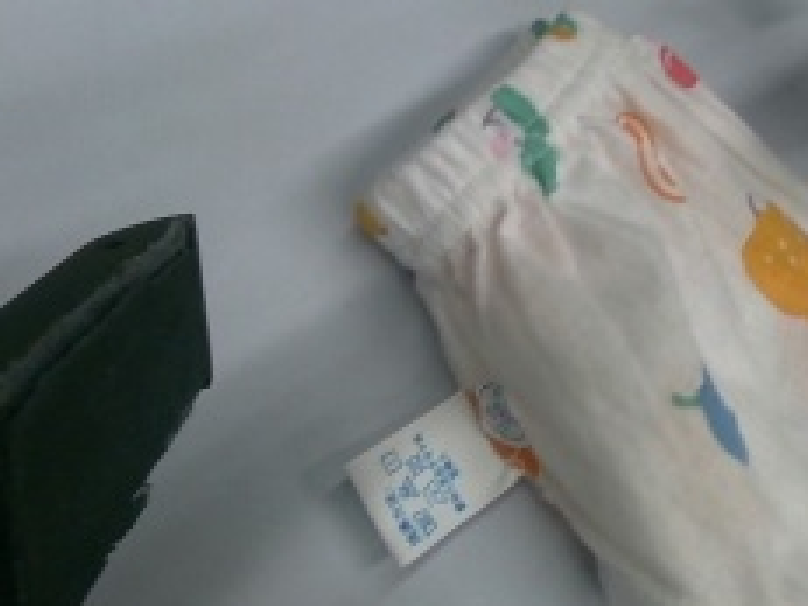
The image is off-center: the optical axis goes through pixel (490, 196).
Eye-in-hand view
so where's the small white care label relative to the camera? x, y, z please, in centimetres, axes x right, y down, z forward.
-1.2, 5.2, 14.3
